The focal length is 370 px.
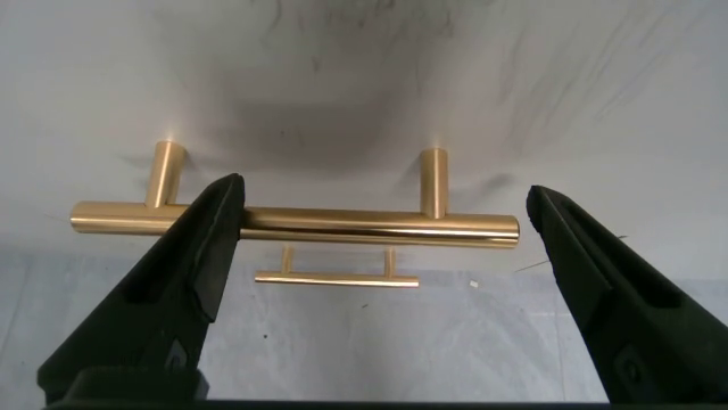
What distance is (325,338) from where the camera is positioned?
512 millimetres

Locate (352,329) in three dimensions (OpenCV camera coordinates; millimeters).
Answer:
(-14, 174, 512)

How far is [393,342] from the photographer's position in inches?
19.77

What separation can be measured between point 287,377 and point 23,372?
0.359m

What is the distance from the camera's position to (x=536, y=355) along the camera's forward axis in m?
0.492

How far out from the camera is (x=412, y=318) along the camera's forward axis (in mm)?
511

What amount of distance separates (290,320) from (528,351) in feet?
1.065

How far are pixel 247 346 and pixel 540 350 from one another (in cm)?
39.8

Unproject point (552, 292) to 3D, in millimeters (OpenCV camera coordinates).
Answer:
(265, 123, 515)

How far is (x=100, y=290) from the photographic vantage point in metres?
0.538

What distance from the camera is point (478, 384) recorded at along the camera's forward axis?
1.593 feet

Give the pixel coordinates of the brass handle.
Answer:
[340,223]

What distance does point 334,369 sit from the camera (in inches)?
19.69

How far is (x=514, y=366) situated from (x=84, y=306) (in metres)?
0.605

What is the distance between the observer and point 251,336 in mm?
515
